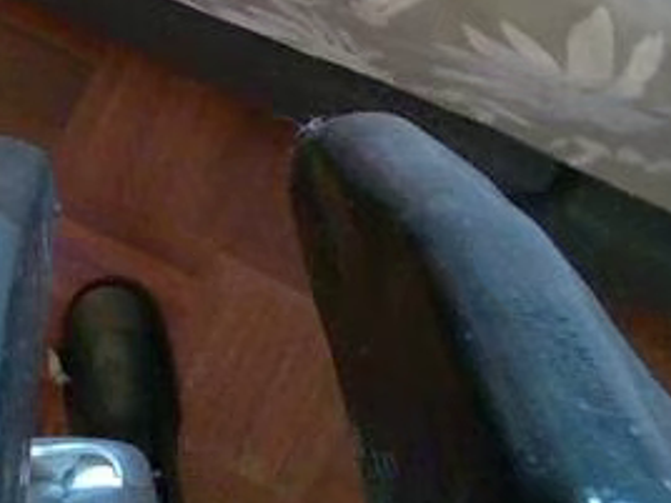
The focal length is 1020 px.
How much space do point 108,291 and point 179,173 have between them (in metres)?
0.094

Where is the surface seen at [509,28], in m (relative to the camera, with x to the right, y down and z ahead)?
(0.057, -0.074, 0.343)

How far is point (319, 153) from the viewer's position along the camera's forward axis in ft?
0.319

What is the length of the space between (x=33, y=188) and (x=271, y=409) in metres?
0.650

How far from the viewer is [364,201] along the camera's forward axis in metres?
0.085

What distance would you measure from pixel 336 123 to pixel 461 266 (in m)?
0.030

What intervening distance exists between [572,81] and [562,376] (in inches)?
12.05

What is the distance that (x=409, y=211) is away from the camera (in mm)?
78

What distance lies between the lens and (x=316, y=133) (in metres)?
0.099

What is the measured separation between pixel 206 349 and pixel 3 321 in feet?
2.135

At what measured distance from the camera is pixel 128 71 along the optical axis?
676 mm

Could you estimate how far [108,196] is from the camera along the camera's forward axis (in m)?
0.685

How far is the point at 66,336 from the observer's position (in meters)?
0.686

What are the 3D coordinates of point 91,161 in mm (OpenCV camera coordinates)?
(-167, -61, 680)

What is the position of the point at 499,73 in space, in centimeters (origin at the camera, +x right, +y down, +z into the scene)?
(5.8, -6.4, 37.0)

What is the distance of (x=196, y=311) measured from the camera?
704mm

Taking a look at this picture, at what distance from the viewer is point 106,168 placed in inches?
26.85
